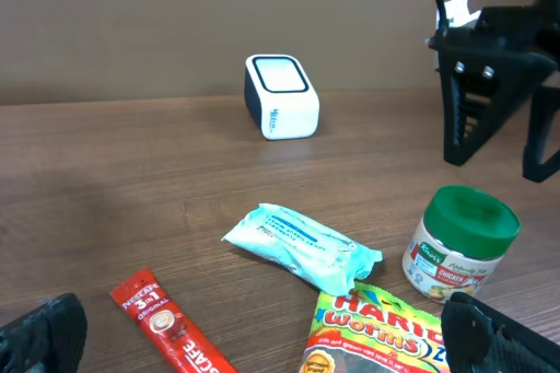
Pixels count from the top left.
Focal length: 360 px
**Depth estimate for the light blue packet at x=278, y=234, please.**
12.7 in

**The light blue packet at x=278, y=234 length?**
4.8 in

